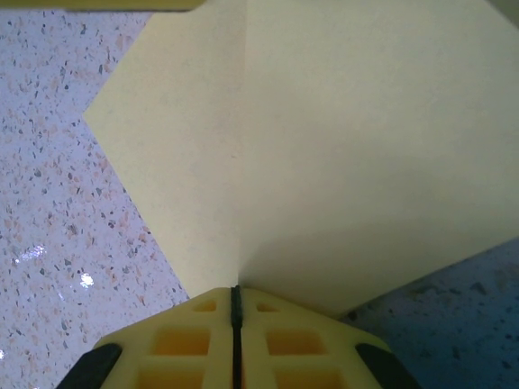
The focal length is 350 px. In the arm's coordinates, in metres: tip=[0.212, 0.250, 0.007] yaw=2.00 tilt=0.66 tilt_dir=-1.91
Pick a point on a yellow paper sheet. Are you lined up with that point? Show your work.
Yellow paper sheet: at (373, 116)
Going straight down, the gripper lands at: (240, 305)
Offset right in the picture ≈ 0.034 m
Offset up in the picture ≈ 0.047 m
Picture right, in the arm's axes = (cos(yaw), sin(yaw)) = (cos(2.00), sin(2.00)) = (-0.416, 0.909)
Picture up, in the arm's axes = (-sin(yaw), cos(yaw)) = (-0.909, -0.416)
Move = offset right * picture right + offset up * picture up = 0.034 * (-0.416, 0.909) + 0.047 * (-0.909, -0.416) = (-0.057, 0.011) m
New position = tip + move = (0.212, 0.250) + (-0.057, 0.011) = (0.155, 0.261) m
Distance to move = sqrt((-0.057)^2 + 0.011^2) = 0.058 m
Lined up (within 0.02 m)? 0.058 >= 0.02, so no
